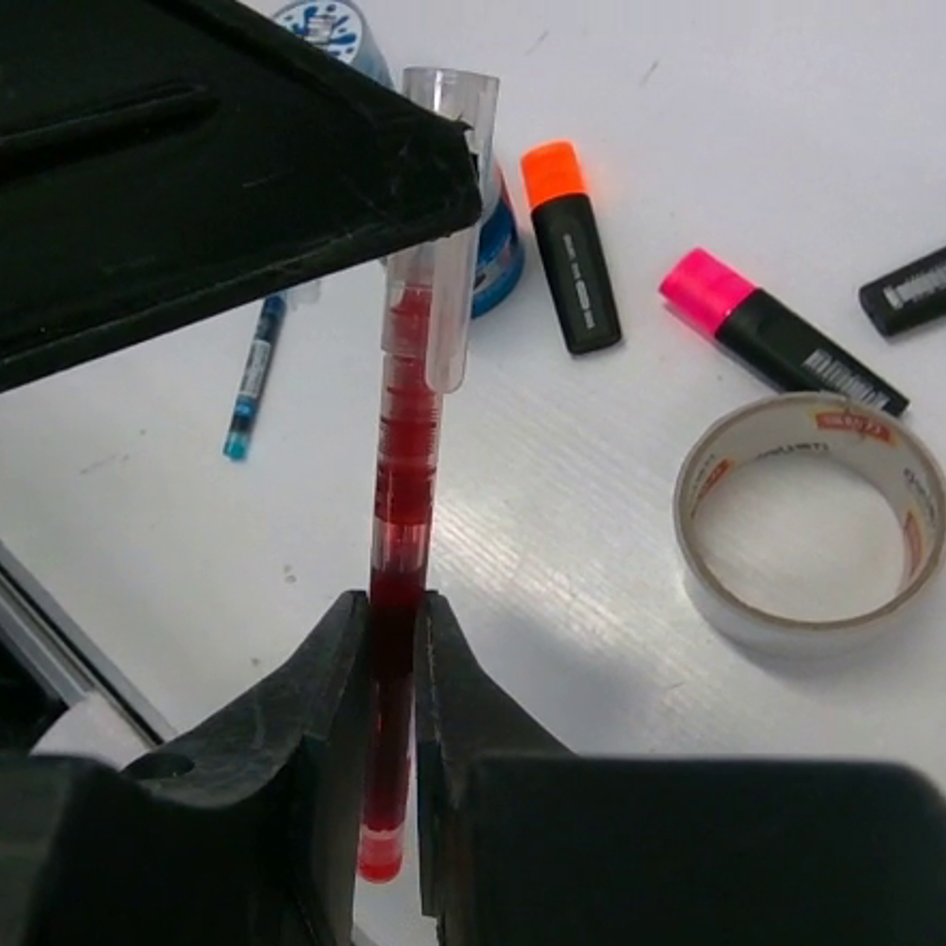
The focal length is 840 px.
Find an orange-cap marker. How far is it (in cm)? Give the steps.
Position in the image: (557, 191)
Edge pixels: (540, 255), (600, 240)
Size in the image = sqrt((600 - 540)^2 + (255 - 240)^2) = 62 px
True size ≈ 2.7 cm
Distance from the camera = focal length * true size / size in the image = 840 * 2.7 / 62 = 36.6 cm
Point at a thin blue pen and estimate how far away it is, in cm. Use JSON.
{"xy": [242, 433], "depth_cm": 39.9}
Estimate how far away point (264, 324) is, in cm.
41.3
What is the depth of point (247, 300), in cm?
10.7
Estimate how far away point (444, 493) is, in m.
0.362
